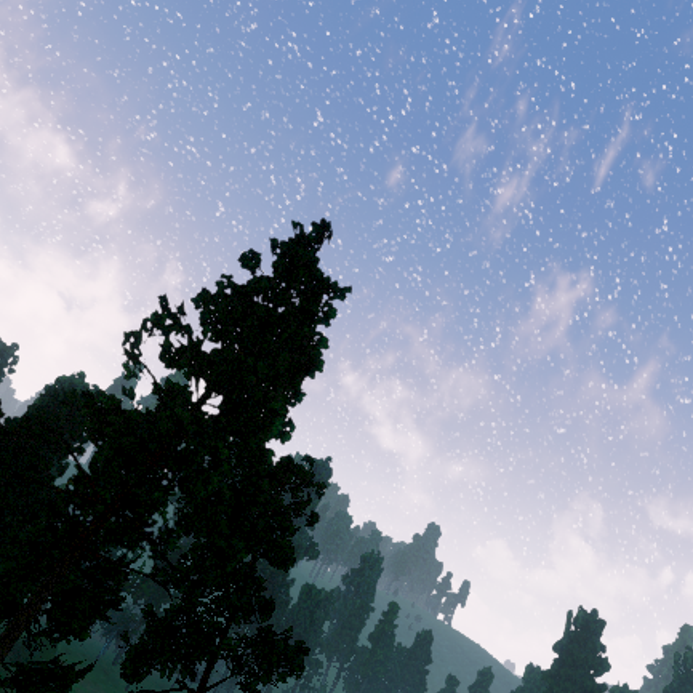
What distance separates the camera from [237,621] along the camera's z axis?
27.8 meters

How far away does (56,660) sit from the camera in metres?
33.1

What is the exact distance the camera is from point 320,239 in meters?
35.8

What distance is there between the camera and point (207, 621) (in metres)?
26.7

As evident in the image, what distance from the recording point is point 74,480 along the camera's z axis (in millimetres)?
37939

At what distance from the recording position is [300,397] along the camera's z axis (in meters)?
35.9

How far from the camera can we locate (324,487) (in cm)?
3529

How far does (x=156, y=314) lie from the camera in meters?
26.9
